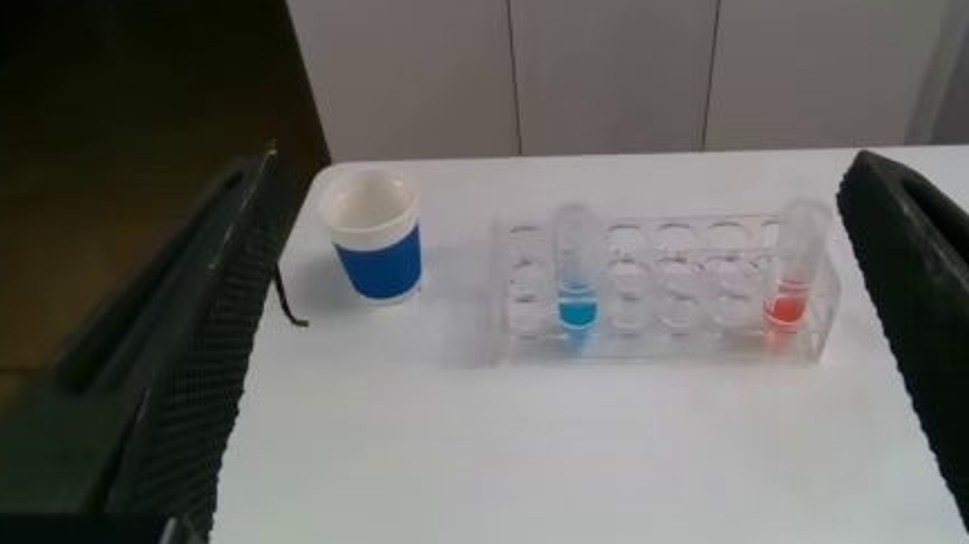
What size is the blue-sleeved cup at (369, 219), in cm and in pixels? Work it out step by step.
Physical span ≈ 10.5 cm
Edges: (367, 169), (373, 300)
Span in the image = √((373 - 367)² + (300 - 169)²) = 131 px
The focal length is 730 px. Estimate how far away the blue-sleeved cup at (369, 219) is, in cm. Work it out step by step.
Depth = focal length · physical span / span in the image = 730 · 10.5 / 131 = 58.5 cm
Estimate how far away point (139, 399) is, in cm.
7.2
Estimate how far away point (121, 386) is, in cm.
7.4
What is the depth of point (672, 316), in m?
0.506
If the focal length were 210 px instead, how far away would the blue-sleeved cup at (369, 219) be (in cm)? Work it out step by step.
Depth = focal length · physical span / span in the image = 210 · 10.5 / 131 = 16.8 cm
